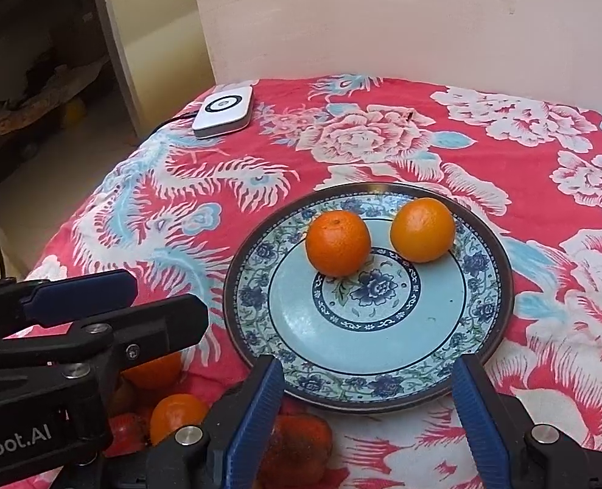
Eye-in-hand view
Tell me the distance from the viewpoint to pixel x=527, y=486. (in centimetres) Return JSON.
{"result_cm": 5.4}

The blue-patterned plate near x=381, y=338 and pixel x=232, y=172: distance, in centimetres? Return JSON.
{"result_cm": 19.8}

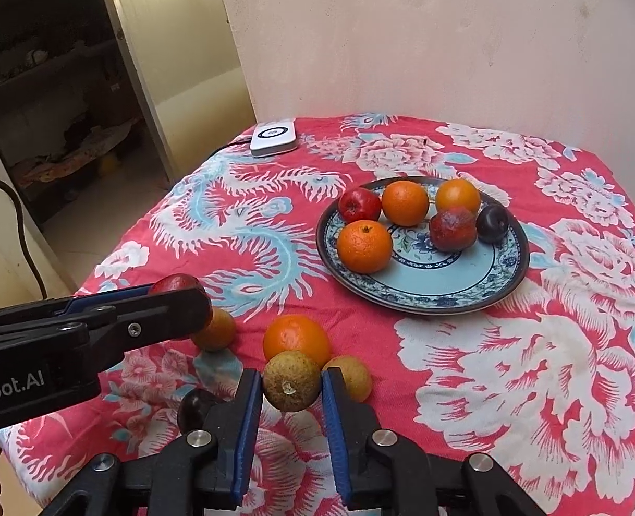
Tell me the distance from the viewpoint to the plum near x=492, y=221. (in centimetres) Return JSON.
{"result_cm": 19.4}

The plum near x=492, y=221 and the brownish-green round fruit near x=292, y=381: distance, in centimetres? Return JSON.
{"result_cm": 16.9}

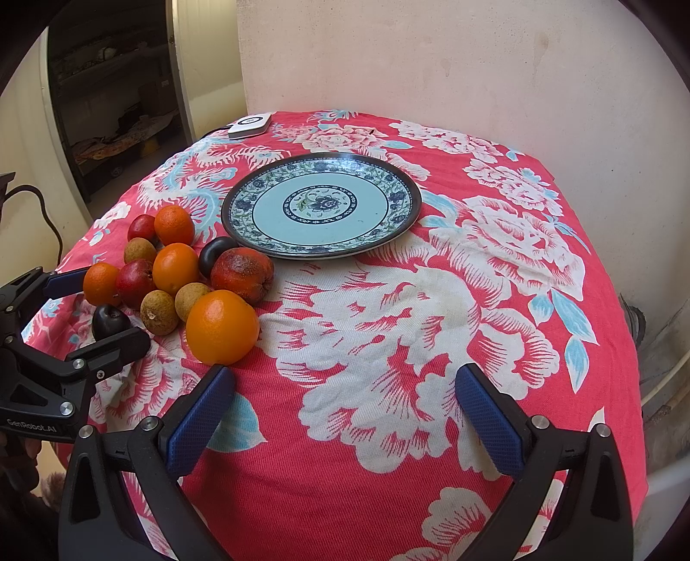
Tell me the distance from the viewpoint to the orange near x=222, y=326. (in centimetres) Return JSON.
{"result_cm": 10.1}

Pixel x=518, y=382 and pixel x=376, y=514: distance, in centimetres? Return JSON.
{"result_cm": 9.1}

